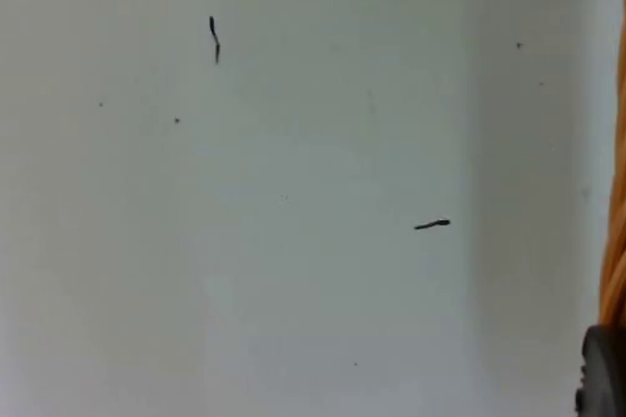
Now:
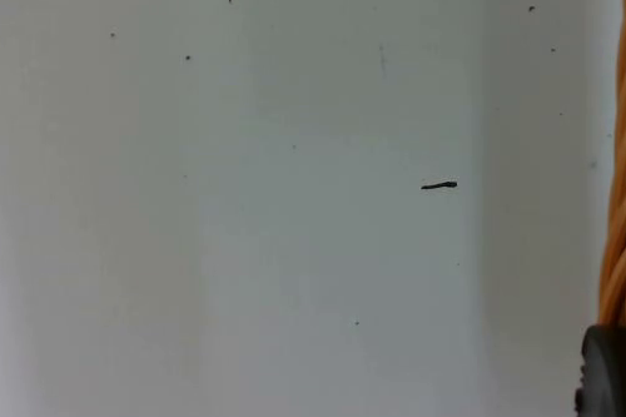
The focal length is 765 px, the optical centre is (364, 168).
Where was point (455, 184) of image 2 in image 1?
[447, 222]
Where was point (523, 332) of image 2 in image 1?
[521, 360]
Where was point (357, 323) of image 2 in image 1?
[356, 364]
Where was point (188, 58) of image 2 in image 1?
[177, 121]
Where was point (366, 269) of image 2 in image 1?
[363, 312]
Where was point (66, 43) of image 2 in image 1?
[56, 114]
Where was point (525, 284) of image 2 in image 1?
[520, 314]
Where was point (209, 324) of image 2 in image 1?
[211, 377]
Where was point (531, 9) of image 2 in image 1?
[516, 46]
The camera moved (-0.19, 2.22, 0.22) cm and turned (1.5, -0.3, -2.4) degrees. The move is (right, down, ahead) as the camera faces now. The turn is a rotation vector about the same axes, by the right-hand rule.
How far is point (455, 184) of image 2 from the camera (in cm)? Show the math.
In image 1: (447, 222)
Lens distortion: small
Corrected for the turn = (447, 222) rotated by (-1.5, 0.3, 2.4) degrees = (448, 246)
Shift in y = 246 − 184 = 62 px
Pixels from centre = 246 − 168 = 78 px
Depth = (focal length × move down − pixels from centre × move ahead) / shift = (765 × 2.22 − 78 × 0.22) / 62 = (1698.3 − 17.16) / 62 = 1681.14 / 62 = 27.1 cm
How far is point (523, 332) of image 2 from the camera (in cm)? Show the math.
In image 1: (521, 360)
Lens distortion: small
Corrected for the turn = (521, 360) rotated by (-1.5, 0.3, 2.4) degrees = (518, 388)
Shift in y = 388 − 332 = 56 px
Pixels from centre = 388 − 168 = 220 px
Depth = (focal length × move down − pixels from centre × move ahead) / shift = (765 × 2.22 − 220 × 0.22) / 56 = (1698.3 − 48.4) / 56 = 1649.9 / 56 = 29.5 cm
